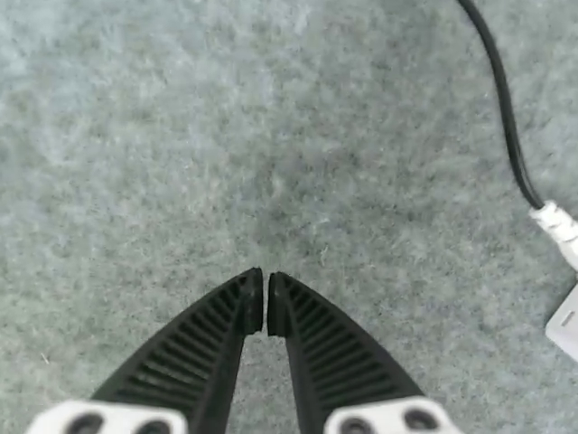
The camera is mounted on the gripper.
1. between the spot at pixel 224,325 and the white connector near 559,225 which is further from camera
The white connector near 559,225.
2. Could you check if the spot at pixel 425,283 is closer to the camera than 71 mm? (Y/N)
N.
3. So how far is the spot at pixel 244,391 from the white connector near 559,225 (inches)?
4.8 in.
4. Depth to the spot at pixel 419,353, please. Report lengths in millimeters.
152 mm.
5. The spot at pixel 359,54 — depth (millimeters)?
145 mm.
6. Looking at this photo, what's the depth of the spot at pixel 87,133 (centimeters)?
14.3 cm.
